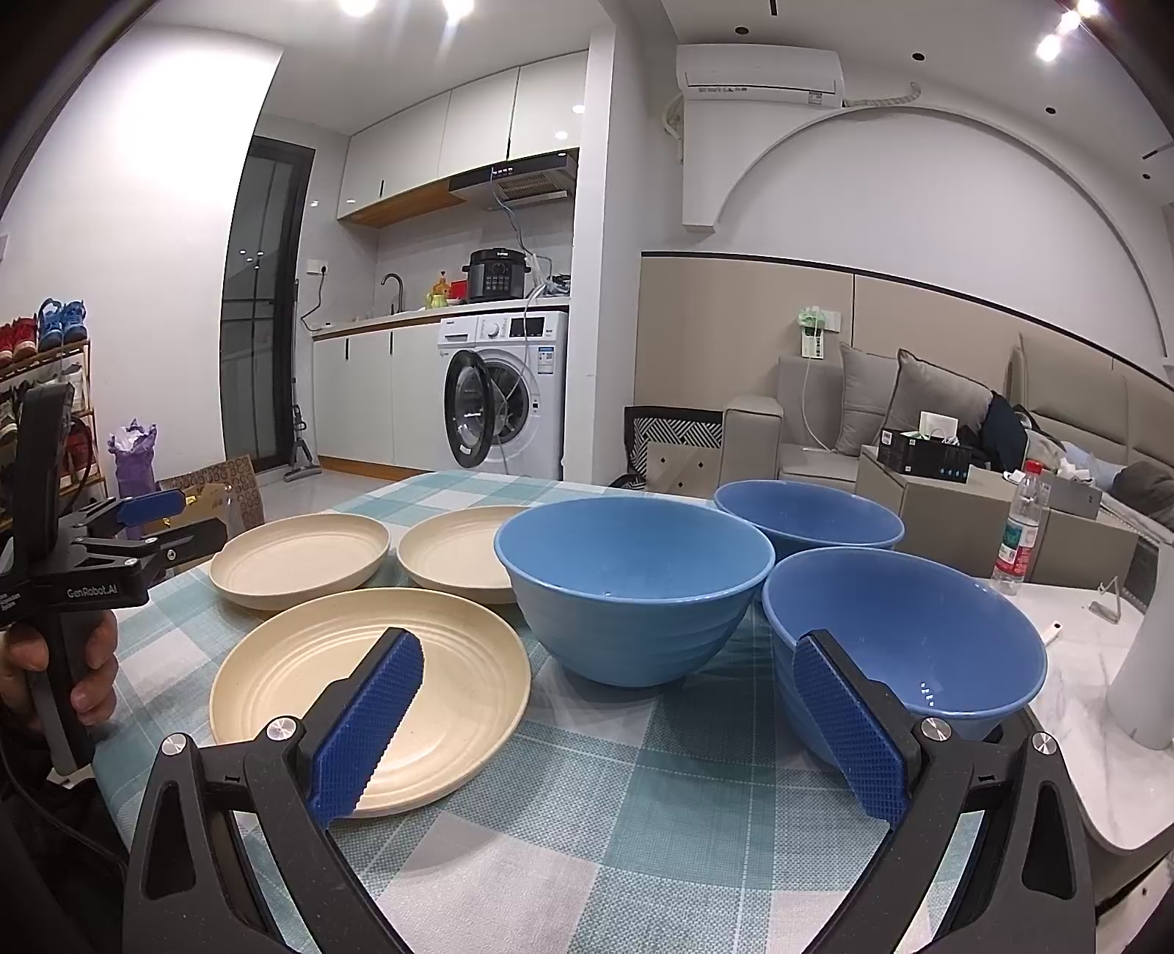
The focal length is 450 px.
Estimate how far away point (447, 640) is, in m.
0.28
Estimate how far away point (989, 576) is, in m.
0.63
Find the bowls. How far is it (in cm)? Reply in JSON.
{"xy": [635, 580], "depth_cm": 33.4}
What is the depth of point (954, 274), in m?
1.47
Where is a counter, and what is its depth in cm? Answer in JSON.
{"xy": [624, 808], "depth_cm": 17.6}
